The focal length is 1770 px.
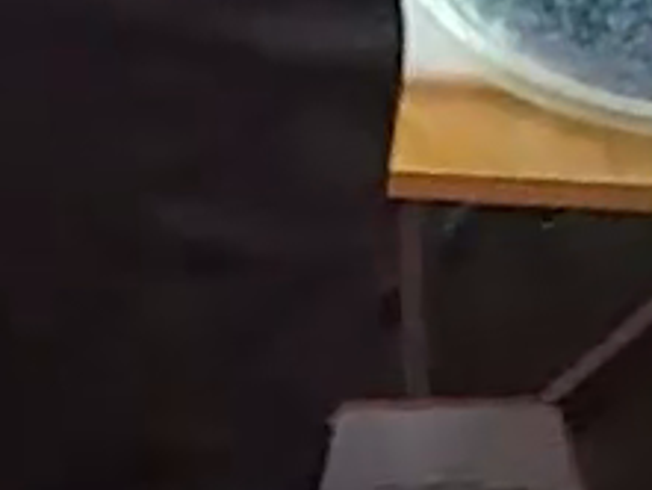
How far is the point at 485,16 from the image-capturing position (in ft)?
2.386

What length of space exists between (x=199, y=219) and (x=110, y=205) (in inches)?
1.19

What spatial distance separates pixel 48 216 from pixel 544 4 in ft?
1.252

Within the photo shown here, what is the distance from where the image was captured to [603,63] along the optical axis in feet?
2.371

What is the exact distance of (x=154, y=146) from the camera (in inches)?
15.26

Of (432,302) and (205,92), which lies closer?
(205,92)

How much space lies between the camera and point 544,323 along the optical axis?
1034mm

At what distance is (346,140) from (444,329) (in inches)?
24.12

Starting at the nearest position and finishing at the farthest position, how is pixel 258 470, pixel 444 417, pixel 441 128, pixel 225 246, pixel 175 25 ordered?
pixel 175 25
pixel 225 246
pixel 258 470
pixel 441 128
pixel 444 417

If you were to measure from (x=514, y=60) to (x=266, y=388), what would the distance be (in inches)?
10.68

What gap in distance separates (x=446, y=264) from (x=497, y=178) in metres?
0.322

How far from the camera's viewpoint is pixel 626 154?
0.703 m

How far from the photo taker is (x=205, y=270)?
1.421 ft

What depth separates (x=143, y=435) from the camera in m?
0.479

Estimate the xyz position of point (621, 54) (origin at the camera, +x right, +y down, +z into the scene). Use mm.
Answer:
(121, -78, 724)

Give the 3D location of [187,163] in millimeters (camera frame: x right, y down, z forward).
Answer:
(-32, -18, 401)

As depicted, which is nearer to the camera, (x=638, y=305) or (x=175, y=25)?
(x=175, y=25)

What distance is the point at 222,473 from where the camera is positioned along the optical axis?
500 millimetres

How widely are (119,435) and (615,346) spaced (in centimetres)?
60.0

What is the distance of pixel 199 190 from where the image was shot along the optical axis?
411mm

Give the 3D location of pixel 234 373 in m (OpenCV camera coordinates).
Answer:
(-0.024, 0.034, 0.473)

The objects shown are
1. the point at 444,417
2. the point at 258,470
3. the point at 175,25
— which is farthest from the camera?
the point at 444,417

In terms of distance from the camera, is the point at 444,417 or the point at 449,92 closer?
the point at 449,92
